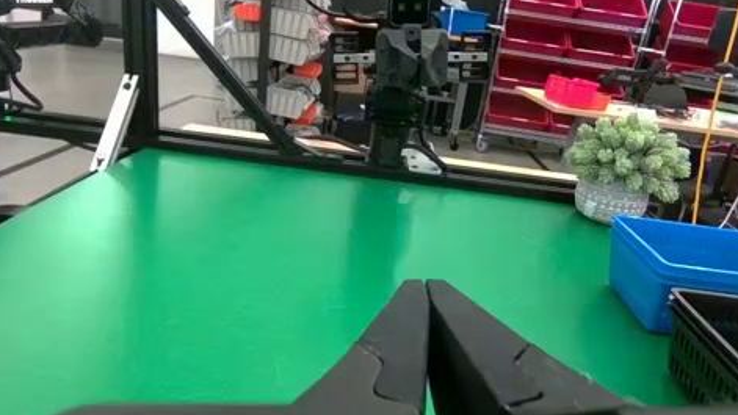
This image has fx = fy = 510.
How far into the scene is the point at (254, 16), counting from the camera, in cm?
Somewhere near 257.8 centimeters.
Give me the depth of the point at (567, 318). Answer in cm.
Somewhere near 44.3 centimeters.
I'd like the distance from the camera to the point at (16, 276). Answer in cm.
Looks like 39.0 centimeters.
